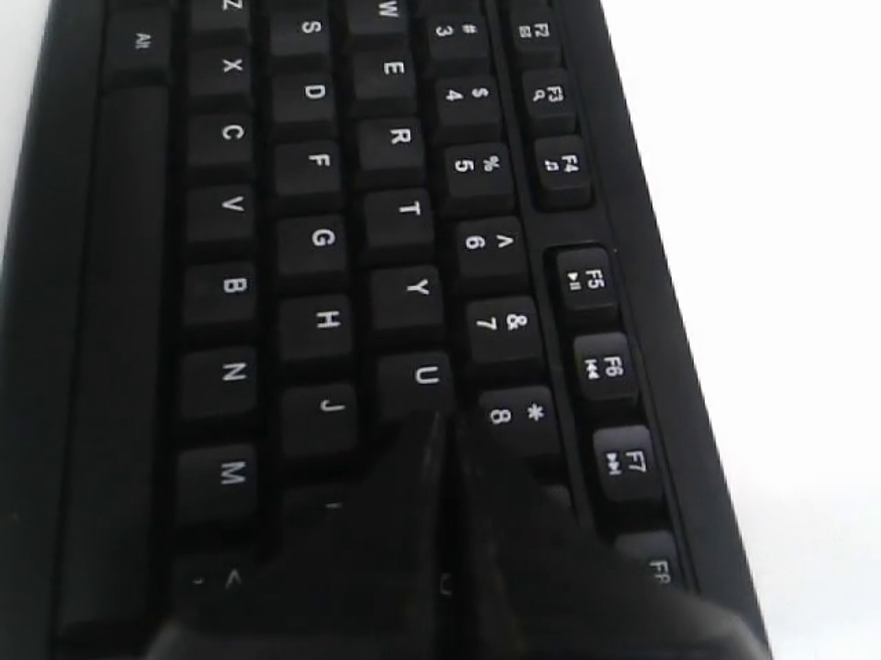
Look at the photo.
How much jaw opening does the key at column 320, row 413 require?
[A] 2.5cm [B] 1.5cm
B
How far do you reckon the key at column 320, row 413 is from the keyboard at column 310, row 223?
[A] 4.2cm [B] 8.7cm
A
